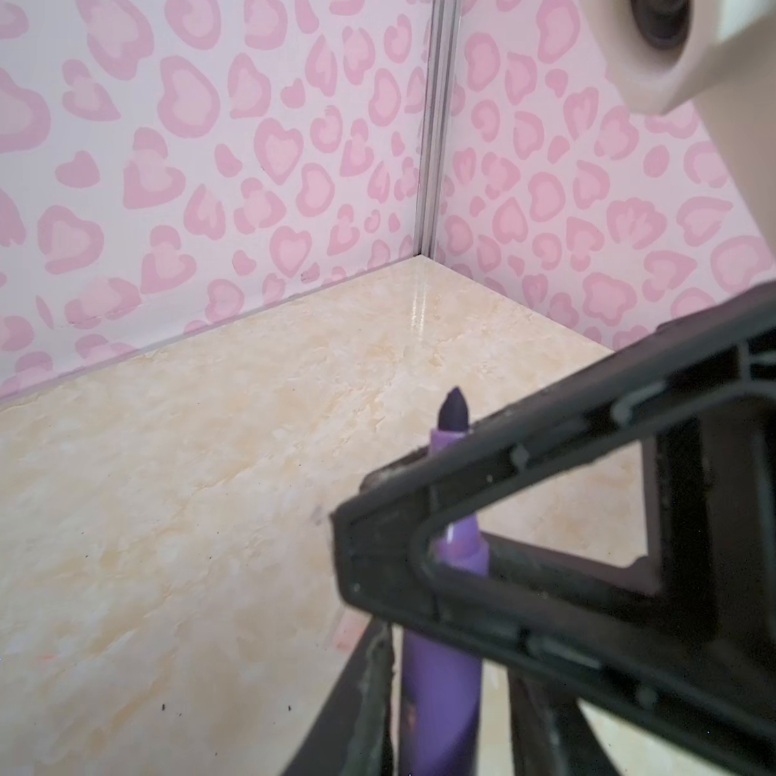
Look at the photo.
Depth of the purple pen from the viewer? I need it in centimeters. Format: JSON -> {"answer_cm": 8.2}
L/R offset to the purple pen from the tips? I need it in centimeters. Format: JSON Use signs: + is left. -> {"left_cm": -0.1}
